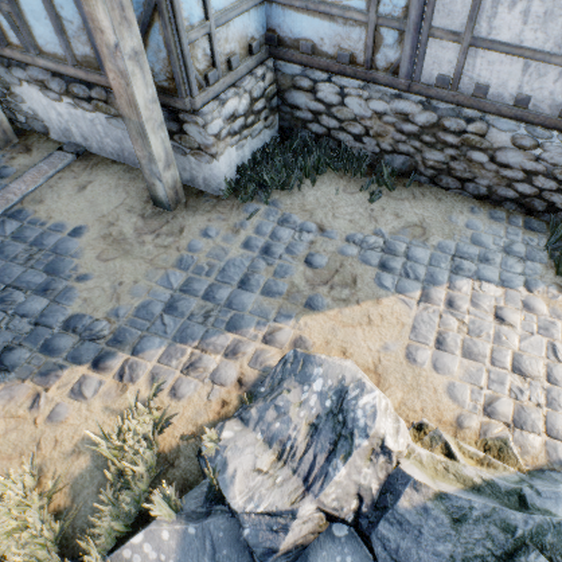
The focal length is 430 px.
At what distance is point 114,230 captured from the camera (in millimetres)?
4987

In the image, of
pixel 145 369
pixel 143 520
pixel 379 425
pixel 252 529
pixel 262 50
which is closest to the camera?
pixel 252 529

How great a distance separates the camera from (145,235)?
16.1 ft

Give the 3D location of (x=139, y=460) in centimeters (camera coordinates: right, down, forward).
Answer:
(-98, 127, 320)

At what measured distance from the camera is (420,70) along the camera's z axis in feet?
15.0

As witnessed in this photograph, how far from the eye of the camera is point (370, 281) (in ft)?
14.2

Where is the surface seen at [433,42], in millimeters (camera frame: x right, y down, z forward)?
(1610, -2499, 4351)

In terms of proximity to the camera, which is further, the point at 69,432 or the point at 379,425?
the point at 69,432

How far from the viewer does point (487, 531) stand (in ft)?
7.81

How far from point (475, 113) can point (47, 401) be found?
491 cm

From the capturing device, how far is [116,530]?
2997 millimetres

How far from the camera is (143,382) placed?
3760 millimetres

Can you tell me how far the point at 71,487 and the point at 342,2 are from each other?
200 inches

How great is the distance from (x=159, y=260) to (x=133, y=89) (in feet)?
5.26

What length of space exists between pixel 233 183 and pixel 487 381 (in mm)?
3560

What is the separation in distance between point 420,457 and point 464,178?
3.56 m

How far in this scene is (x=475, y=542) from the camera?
238 cm

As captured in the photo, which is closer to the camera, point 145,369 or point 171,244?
point 145,369

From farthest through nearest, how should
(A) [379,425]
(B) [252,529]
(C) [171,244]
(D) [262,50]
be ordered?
(D) [262,50], (C) [171,244], (A) [379,425], (B) [252,529]

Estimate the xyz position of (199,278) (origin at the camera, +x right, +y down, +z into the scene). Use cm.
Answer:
(-78, -2, 447)

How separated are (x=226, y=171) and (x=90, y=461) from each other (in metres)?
3.26

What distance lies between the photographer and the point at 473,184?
497cm

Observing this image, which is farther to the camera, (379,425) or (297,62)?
(297,62)
